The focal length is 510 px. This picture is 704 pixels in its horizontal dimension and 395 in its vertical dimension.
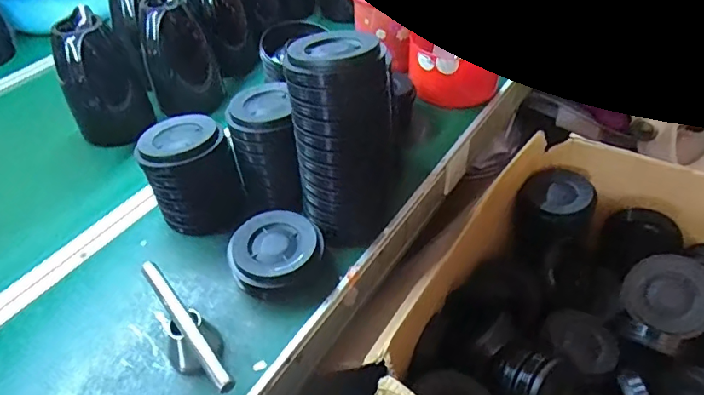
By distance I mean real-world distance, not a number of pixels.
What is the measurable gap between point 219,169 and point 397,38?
1.574 feet

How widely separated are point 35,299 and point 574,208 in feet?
2.71

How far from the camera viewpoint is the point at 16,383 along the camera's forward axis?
0.59 meters

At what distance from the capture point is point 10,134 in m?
0.99

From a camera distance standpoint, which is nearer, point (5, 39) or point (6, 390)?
point (6, 390)

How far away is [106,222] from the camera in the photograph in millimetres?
765

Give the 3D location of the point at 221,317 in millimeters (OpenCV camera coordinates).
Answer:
(-164, 150, 642)

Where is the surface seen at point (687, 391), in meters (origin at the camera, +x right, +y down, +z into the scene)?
(0.477, 0.276, 0.730)

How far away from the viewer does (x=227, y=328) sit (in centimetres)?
63.0

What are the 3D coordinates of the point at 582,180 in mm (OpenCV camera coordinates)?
(414, -31, 921)

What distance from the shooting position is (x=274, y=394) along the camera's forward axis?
27.12 inches

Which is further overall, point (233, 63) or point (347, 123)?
point (233, 63)

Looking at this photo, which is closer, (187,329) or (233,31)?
(187,329)

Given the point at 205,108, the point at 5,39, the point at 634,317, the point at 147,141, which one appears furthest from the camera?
the point at 5,39

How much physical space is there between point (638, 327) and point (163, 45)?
0.90 metres

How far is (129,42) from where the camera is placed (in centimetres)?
93.0

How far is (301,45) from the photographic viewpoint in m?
0.62

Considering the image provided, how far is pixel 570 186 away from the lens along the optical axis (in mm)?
913

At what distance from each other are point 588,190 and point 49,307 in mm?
853

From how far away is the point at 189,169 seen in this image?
70.7 cm

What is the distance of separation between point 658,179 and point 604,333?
0.972 ft

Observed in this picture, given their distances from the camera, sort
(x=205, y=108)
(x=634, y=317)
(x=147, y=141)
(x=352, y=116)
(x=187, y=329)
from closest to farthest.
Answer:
(x=187, y=329) < (x=352, y=116) < (x=147, y=141) < (x=634, y=317) < (x=205, y=108)

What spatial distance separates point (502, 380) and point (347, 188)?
34.3cm
